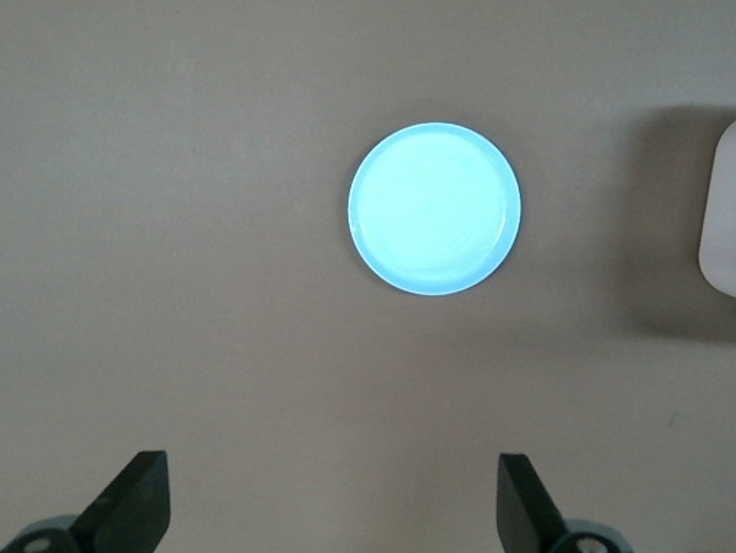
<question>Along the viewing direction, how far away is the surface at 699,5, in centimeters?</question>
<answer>Approx. 58.2 cm</answer>
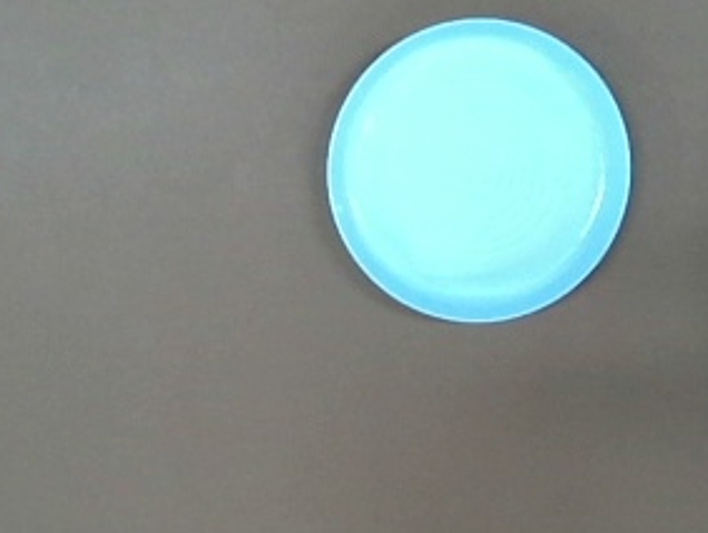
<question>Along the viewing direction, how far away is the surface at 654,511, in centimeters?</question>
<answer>Approx. 63.9 cm</answer>
